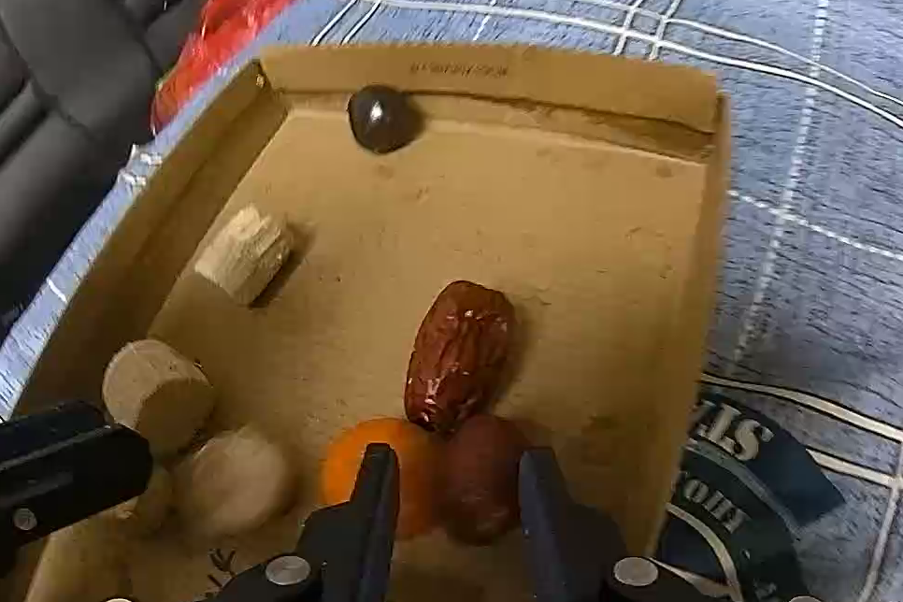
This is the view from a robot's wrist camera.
Question: Imagine someone sliding the red date over to the blue cloth seen at (x=882, y=152). Right or left, in the image?
Answer: Right.

Question: Seen from the wrist camera, is moving the orange seen at (x=417, y=469) toward the blue cloth seen at (x=882, y=152) a move to the right or to the left?
Answer: Right.

Question: Quick one: in the image, is the blue cloth seen at (x=882, y=152) down or up from the orange seen at (x=417, y=469)?
Answer: Up.

Question: Hey, quick question: would the red date be too wide for the gripper if the fingers open to 0.6 in?
Answer: Yep.

Question: Take the orange seen at (x=417, y=469) as the reference point: in the frame, is the red date up or down from it?
Answer: Up.

